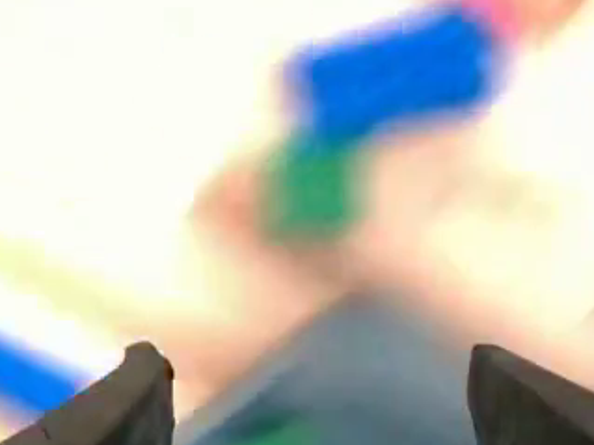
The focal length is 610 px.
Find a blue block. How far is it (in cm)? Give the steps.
Location: (412, 69)
Endpoints: (298, 100), (495, 47)
Size in pixels = √((495 − 298)² + (100 − 47)²) = 204 px
Physical size ≈ 6.7 cm
Distance = focal length × physical size / size in pixels = 610 × 6.7 / 204 = 20.0 cm
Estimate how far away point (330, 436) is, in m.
0.291
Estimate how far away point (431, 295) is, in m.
0.245
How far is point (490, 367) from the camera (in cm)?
9.6
